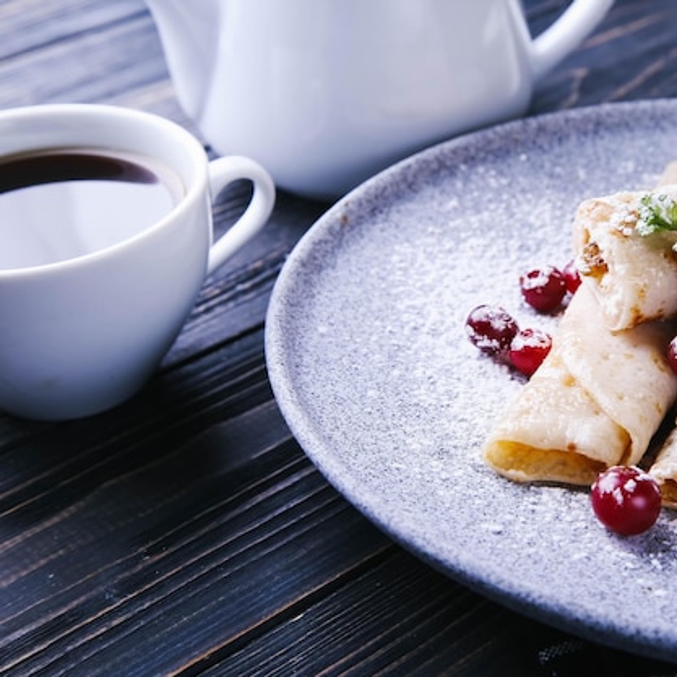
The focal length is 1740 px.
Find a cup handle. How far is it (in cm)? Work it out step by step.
Position in the image: (252, 211)
Endpoints: (218, 267), (247, 158)
Span in the image = √((247 − 218)² + (267 − 158)²) = 113 px
Real span ≈ 3.2 cm
Depth = focal length × real span / span in the image = 1740 × 3.2 / 113 = 49.3 cm
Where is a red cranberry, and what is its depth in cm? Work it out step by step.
Position in the image: (625, 500)
Endpoints: (598, 478), (655, 523)
Span in the image = √((655 − 598)² + (523 − 478)²) = 73 px
Real span ≈ 1.7 cm
Depth = focal length × real span / span in the image = 1740 × 1.7 / 73 = 40.5 cm
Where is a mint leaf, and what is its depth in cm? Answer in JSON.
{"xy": [668, 221], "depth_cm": 45.5}
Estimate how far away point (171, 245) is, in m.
0.450
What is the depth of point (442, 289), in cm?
50.3
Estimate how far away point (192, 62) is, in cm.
53.9
